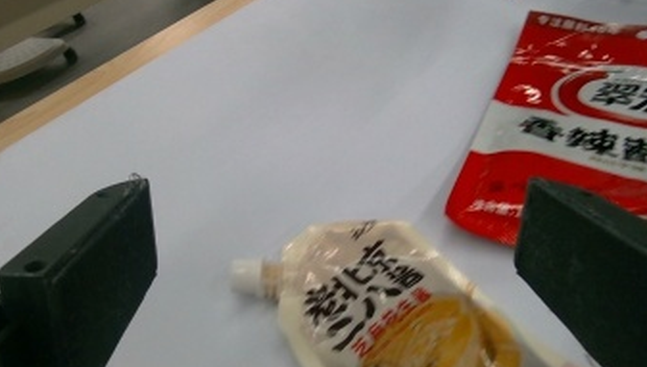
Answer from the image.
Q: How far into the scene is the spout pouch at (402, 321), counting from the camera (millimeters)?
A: 197 millimeters.
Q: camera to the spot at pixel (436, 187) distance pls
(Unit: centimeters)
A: 26.4 centimeters.
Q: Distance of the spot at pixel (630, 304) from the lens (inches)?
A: 2.8 inches.
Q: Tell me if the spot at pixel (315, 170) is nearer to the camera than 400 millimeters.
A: Yes.
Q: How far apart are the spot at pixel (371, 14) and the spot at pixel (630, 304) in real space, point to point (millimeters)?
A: 383 millimeters.
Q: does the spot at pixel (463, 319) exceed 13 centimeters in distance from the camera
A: Yes.
